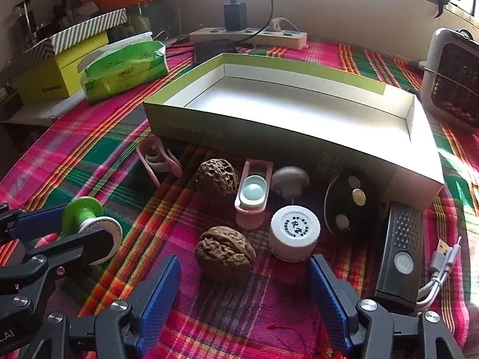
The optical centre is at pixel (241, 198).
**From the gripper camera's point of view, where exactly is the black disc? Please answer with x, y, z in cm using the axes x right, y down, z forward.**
6.2, 0.2, 12.6

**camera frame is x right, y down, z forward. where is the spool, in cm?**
-8.5, 1.4, 11.4

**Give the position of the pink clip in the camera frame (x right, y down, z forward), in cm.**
-6.3, -2.9, 16.8

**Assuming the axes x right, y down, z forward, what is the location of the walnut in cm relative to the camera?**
-0.7, 2.5, 10.8

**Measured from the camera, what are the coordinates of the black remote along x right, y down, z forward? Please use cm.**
8.4, 2.8, 10.3

